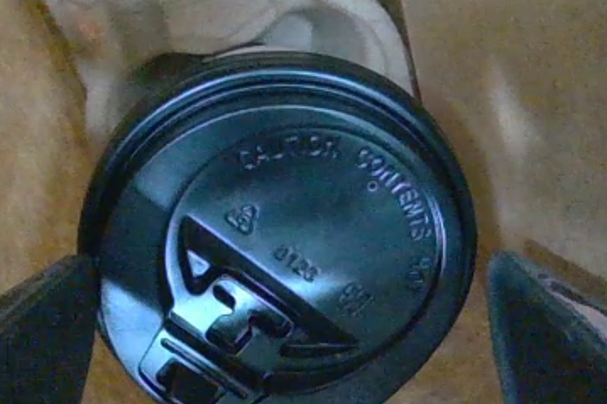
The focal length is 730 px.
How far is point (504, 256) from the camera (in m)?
0.14
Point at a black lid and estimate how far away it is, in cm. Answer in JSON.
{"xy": [281, 239], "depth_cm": 14.5}
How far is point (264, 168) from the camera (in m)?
0.14
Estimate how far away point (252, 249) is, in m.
0.14
